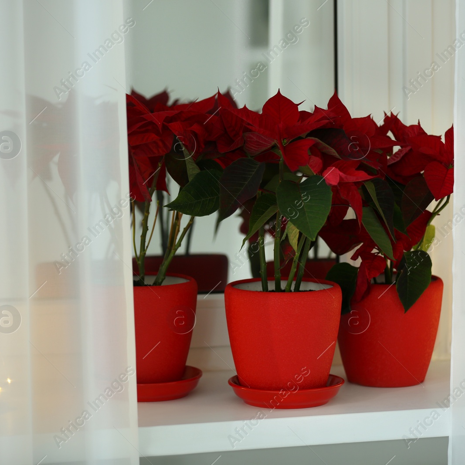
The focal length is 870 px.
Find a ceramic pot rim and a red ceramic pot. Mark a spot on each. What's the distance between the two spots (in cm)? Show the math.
Ceramic pot rim: pixel (305, 280), depth ≈ 111.3 cm
Red ceramic pot: pixel (283, 332), depth ≈ 102.8 cm
Gap across the image ≈ 6.4 cm
Depth gap = 111.3 − 102.8 = 8.5 cm
Straight-line distance = √(gap across the image² + depth gap²) = √(6.4² + 8.5²) = 10.6 cm
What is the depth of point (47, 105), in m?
0.906
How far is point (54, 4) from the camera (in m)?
0.911
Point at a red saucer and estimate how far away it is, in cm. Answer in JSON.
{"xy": [287, 395], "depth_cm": 103.6}
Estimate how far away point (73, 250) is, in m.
0.913
